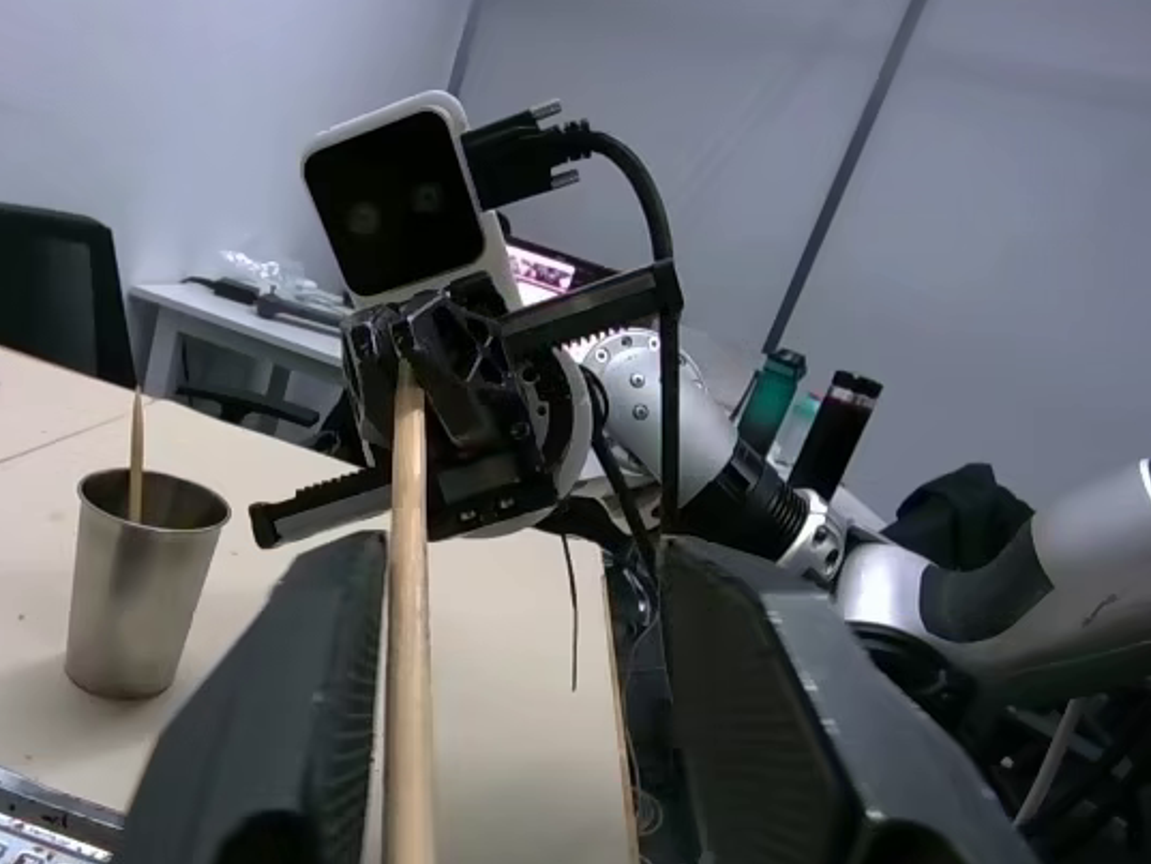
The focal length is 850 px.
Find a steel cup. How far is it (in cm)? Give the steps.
Position in the image: (142, 584)
Endpoints: (138, 698), (157, 474)
Size in pixels = sqrt((157 - 138)^2 + (698 - 474)^2) = 225 px
Real size ≈ 9.9 cm
Depth = focal length * real size / size in pixels = 850 * 9.9 / 225 = 37.4 cm
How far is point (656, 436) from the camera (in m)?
0.326
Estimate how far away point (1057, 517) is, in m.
0.329
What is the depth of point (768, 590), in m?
0.080
